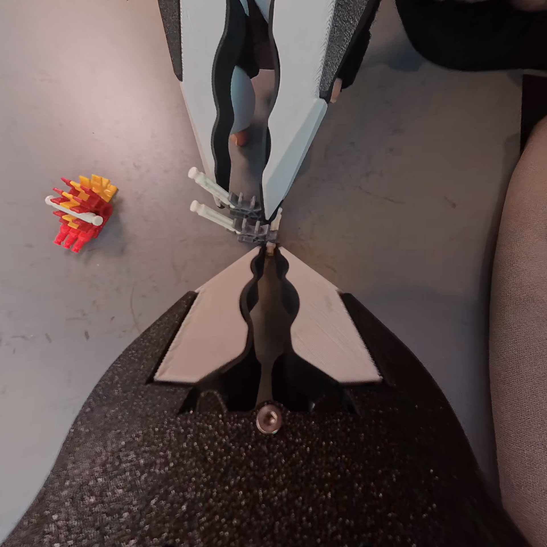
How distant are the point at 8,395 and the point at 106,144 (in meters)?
0.17

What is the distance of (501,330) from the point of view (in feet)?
0.45

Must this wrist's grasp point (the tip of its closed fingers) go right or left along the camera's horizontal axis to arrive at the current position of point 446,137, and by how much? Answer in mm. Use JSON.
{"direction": "right", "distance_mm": 137}

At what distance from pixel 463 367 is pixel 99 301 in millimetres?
233

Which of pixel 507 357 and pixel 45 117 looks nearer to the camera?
pixel 507 357

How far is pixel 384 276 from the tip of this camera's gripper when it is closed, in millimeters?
77

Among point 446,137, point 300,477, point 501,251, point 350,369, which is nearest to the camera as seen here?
point 300,477

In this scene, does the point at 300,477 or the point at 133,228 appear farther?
the point at 133,228

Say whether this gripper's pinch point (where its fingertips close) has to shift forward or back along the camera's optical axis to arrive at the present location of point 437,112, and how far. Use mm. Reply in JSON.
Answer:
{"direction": "forward", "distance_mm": 34}

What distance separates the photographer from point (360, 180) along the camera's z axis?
17.0 centimetres

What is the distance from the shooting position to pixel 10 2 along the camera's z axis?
0.19 m

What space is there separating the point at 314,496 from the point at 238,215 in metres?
0.13

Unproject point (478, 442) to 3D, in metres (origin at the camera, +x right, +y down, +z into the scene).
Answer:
(0.122, 0.100, 0.137)

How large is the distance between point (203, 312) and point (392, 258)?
0.437ft

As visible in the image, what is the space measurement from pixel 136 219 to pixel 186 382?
13.2 centimetres

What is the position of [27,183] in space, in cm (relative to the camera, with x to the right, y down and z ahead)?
(-16.7, -6.1, 15.6)

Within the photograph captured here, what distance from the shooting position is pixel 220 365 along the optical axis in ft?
0.22

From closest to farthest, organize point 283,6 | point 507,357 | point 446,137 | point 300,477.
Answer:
point 300,477
point 283,6
point 507,357
point 446,137

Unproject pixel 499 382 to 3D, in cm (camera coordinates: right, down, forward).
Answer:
(13.0, 6.3, 13.2)

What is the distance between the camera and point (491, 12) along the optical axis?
18.0 centimetres

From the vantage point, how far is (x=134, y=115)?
17.1 centimetres

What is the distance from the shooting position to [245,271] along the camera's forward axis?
4.32 inches

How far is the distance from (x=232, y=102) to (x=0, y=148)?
168 millimetres

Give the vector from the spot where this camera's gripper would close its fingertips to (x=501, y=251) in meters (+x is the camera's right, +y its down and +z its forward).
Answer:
(0.152, 0.000, 0.000)

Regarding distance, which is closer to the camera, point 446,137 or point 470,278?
point 470,278

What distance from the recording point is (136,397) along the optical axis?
0.06m

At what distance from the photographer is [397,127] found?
181 millimetres
